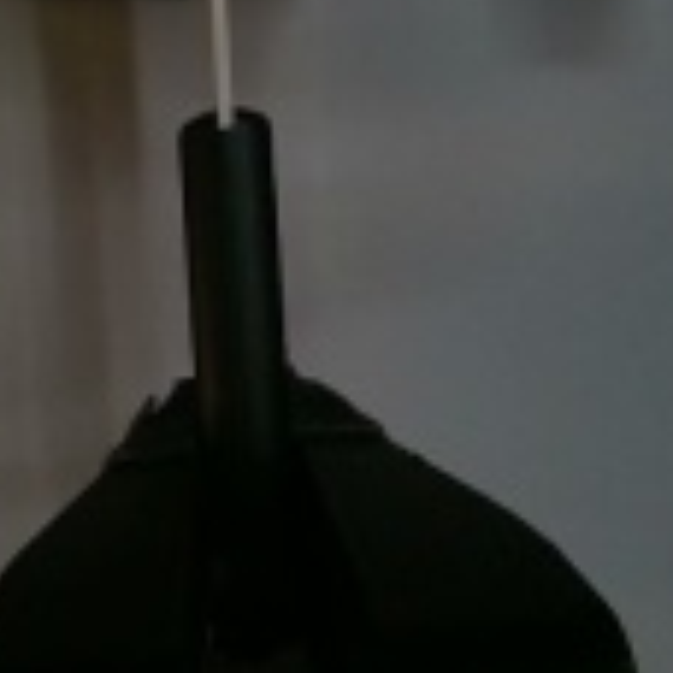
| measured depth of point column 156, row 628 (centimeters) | 7.8 |
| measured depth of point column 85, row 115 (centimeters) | 19.6 |
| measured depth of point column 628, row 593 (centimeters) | 22.1 |
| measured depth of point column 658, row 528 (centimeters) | 22.1 |
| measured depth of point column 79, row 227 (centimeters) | 19.7 |
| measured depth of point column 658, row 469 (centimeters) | 22.0 |
